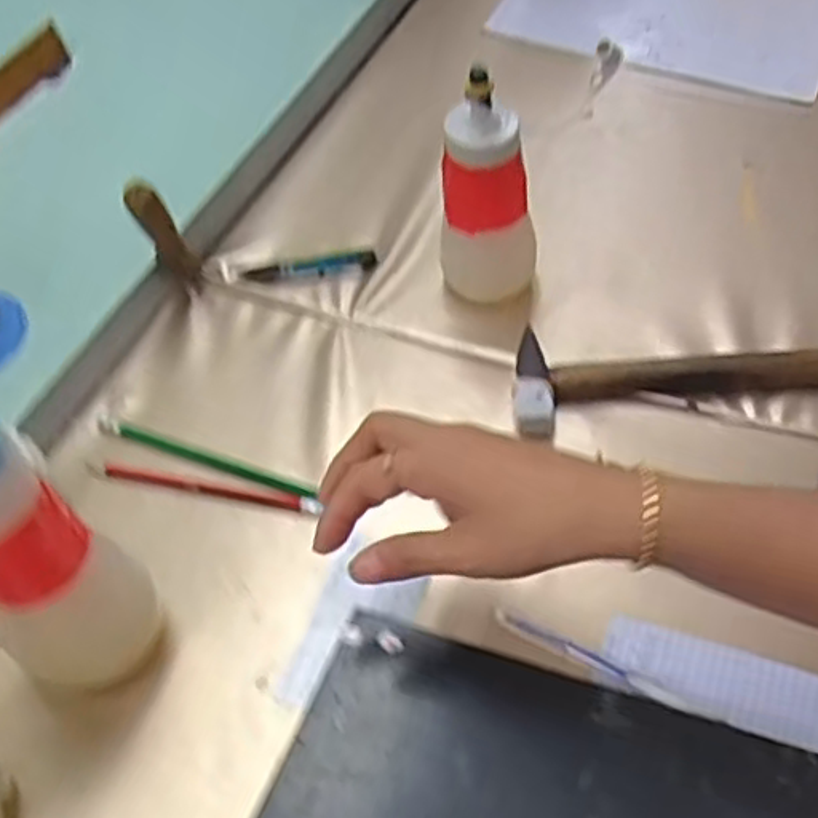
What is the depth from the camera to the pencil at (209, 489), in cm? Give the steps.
Opposite edges: (99, 469), (319, 509)
Real size across the view ≈ 13.2 cm
Size in pixels = √((319 - 99)² + (509 - 469)²) = 224 px
Focal length ≈ 910 px
Distance = focal length · real size / size in pixels = 910 · 13.2 / 224 = 53.6 cm
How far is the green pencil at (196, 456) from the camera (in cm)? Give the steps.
Opposite edges: (101, 423), (317, 496)
Real size across the view ≈ 13.8 cm
Size in pixels = √((317 - 101)² + (496 - 423)²) = 228 px
Distance = focal length · real size / size in pixels = 910 · 13.8 / 228 = 55.1 cm
